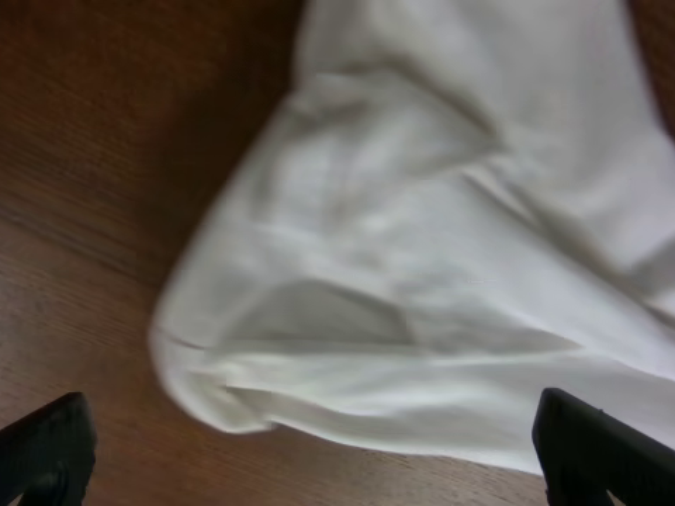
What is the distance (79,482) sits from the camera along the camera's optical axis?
0.087 meters

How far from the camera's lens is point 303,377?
20.6 centimetres

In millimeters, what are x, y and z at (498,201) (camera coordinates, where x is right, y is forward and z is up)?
(68, 198, 22)

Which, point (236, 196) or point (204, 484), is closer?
point (236, 196)

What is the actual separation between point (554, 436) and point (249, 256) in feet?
0.440

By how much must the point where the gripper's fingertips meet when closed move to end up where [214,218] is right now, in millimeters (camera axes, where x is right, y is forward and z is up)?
(-46, 92, 48)

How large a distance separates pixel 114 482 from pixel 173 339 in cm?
7.9

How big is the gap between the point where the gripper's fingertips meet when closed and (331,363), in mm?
112

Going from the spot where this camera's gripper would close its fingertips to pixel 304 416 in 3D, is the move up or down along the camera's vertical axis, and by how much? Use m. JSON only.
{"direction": "down", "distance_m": 0.042}

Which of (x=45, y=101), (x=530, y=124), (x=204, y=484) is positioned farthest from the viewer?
(x=204, y=484)

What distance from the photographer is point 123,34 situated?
0.169 meters

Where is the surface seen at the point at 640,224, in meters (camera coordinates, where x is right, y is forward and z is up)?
(0.134, 0.207, 0.013)

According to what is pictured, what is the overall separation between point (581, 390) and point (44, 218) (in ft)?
0.831

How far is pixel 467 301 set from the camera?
20.6 cm

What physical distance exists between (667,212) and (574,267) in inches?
1.85

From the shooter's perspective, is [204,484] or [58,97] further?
[204,484]

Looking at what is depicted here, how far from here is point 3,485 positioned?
0.067m

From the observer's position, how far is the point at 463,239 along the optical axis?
0.200 meters

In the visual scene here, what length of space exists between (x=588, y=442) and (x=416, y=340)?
0.129m

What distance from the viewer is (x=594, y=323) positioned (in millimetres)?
215

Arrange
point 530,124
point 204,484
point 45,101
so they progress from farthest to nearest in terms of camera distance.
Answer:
1. point 204,484
2. point 530,124
3. point 45,101

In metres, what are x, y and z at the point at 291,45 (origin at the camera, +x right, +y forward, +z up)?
(-0.018, 0.176, 0.080)

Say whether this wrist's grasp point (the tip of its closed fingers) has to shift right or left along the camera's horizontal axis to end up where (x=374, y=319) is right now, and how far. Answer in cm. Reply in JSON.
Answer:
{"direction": "right", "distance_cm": 2.1}

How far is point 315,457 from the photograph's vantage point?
21.6 centimetres

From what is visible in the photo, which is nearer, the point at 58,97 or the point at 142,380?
the point at 58,97

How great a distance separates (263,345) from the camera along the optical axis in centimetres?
20.1
